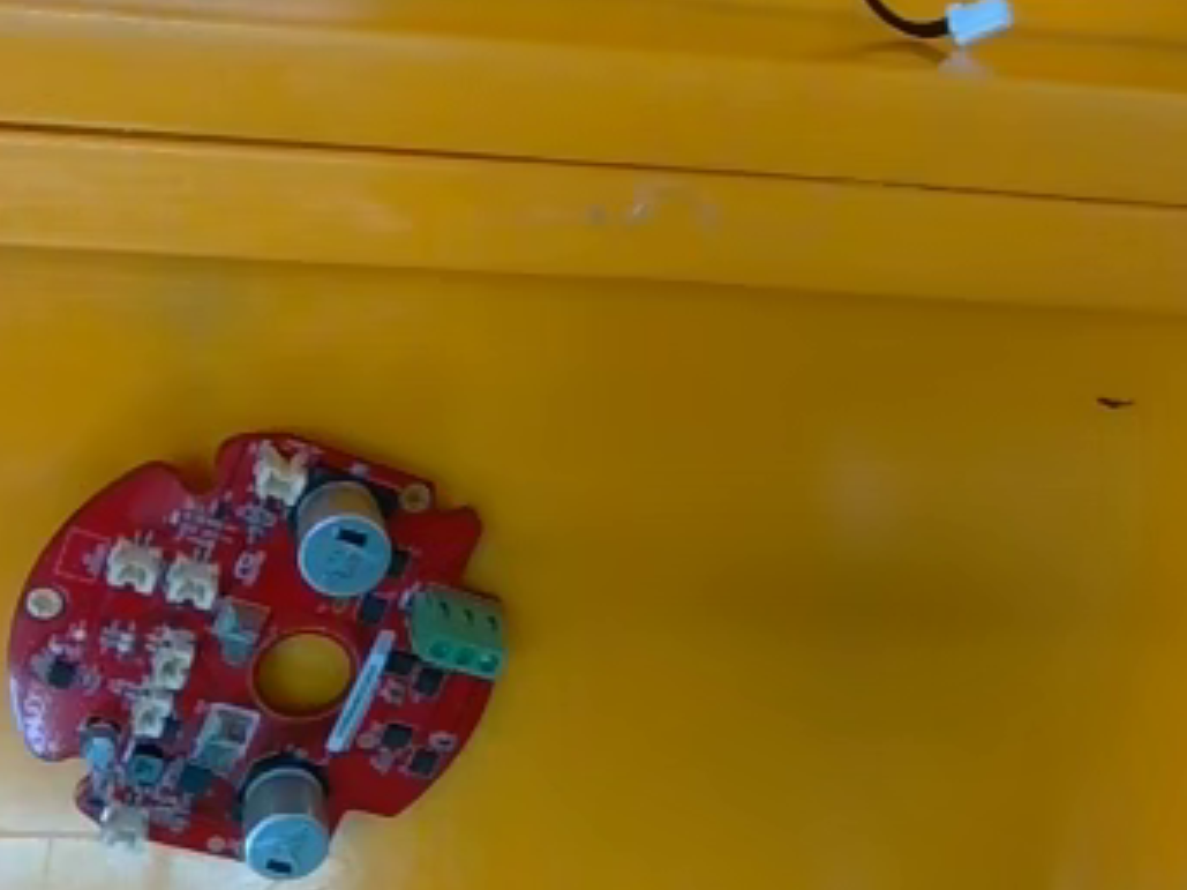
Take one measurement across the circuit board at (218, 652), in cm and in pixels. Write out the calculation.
Actual size ≈ 8.5 cm
Endpoints: (16, 707), (458, 588)
Size in the image = √((458 - 16)² + (707 - 588)²) = 458 px
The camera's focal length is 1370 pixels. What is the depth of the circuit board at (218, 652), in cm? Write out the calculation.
Depth = focal length × actual size / size in the image = 1370 × 8.5 / 458 = 25.4 cm
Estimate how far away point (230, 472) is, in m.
0.24
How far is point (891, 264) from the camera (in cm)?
18.7
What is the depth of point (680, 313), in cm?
25.2
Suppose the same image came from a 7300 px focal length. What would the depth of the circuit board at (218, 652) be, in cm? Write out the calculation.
Depth = focal length × actual size / size in the image = 7300 × 8.5 / 458 = 135.5 cm
